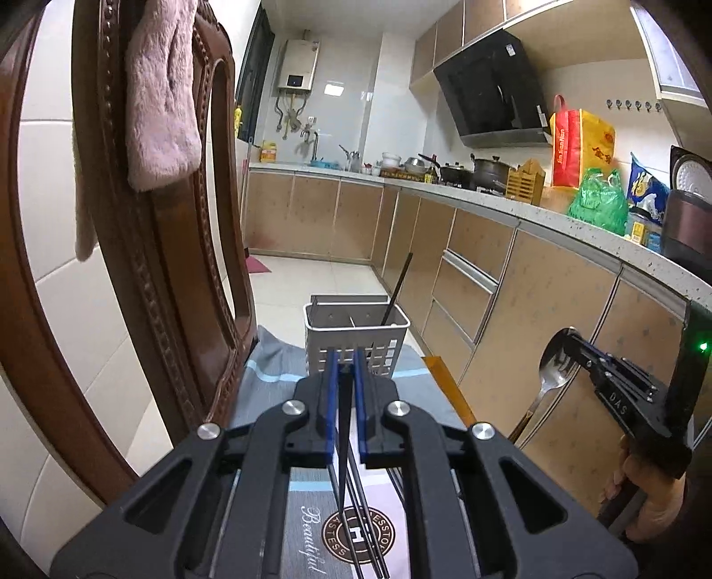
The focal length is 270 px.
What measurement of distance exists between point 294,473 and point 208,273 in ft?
0.900

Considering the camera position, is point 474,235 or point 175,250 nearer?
point 175,250

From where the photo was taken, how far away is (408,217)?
164.7 cm

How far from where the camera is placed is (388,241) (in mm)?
1999

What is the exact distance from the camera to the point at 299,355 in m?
0.525

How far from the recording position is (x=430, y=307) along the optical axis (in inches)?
50.39

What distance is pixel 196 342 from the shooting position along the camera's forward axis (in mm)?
248

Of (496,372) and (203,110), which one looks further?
(496,372)

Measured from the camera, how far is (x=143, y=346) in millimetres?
172

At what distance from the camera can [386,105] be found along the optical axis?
2.067m

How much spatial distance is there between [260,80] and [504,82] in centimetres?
214.8

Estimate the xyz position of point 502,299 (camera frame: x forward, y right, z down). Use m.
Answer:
(0.787, 0.517, 0.040)

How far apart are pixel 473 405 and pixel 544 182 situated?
895 mm

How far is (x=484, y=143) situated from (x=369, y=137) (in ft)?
3.442

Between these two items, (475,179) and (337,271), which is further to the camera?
(337,271)

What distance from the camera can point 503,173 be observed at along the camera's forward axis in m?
1.154

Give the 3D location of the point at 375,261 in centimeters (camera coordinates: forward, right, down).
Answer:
(229.9, 26.6, -21.6)

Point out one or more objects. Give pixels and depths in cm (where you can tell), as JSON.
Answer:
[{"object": "basket", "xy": [356, 328]}, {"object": "chair", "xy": [147, 250], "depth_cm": 17.1}]
